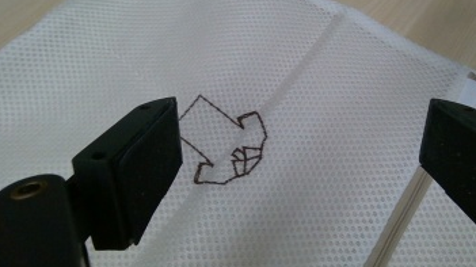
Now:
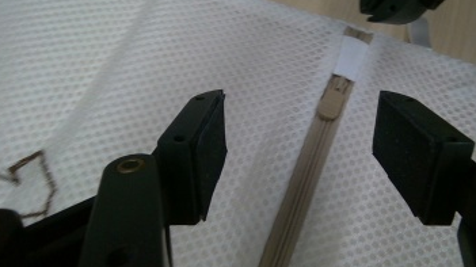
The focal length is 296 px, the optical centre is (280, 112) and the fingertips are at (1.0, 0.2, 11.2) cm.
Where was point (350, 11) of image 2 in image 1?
[472, 60]
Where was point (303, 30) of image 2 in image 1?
[436, 68]
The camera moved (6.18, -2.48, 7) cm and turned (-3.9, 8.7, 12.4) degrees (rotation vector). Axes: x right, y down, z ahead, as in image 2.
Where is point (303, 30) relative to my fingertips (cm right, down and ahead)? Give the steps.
Same point in image 1: (436, 68)
Lens distortion: small
With the camera's turn undone = (436, 68) rotated by (3.9, -8.7, -12.4) degrees = (370, 24)
Shift in x = 370 - 303 = 67 px
Pixels from centre = 370 - 280 = 90 px
Depth = (focal length * move right - pixels from centre * move ahead) / shift = (296 * 6.18 - 90 * 7) / 67 = (1829.28 - 630) / 67 = 1199.28 / 67 = 17.9 cm
Right of the camera = (x - centre x) * depth / focal length = (303 - 280) * 17.9 / 296 = 1.4 cm
Down from the camera = (y - centre y) * depth / focal length = (30 - 112) * 17.9 / 296 = -5.0 cm
From the fingertips = (right, down, depth) - fingertips = (1.4, -5.0, 17.9) - (1.0, 0.2, 11.2) = (0.4, -5.2, 6.7) cm
Is that point where the fingertips would close? no
